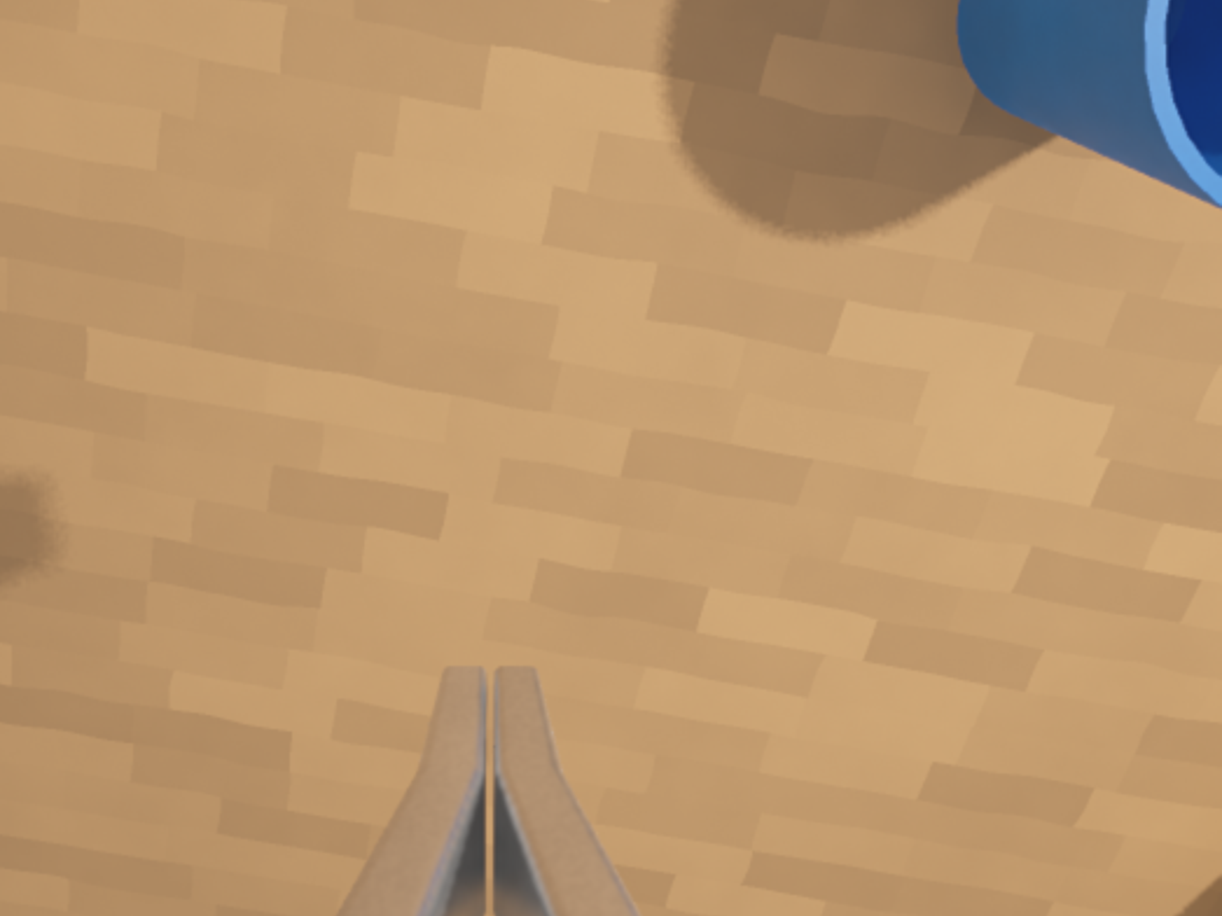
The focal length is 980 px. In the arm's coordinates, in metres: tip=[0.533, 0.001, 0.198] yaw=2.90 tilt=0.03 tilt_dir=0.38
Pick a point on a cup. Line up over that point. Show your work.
Cup: at (1104, 3)
Going straight down, the gripper lands at: (503, 358)
Offset right in the picture ≈ 0.104 m
Offset up in the picture ≈ 0.092 m
Picture right, in the arm's axes = (cos(yaw), sin(yaw)) = (cos(2.90), sin(2.90)) = (-0.971, 0.239)
Picture up, in the arm's axes = (-sin(yaw), cos(yaw)) = (-0.239, -0.971)
Move = offset right * picture right + offset up * picture up = 0.104 * (-0.971, 0.239) + 0.092 * (-0.239, -0.971) = (-0.123, -0.064) m
Target = tip + move = (0.533, 0.001) + (-0.123, -0.064) = (0.410, -0.063) m
Length of the move = sqrt((-0.123)^2 + (-0.064)^2) = 0.139 m
Lined up to begin with (within 0.02 m)? 0.139 >= 0.02, so no
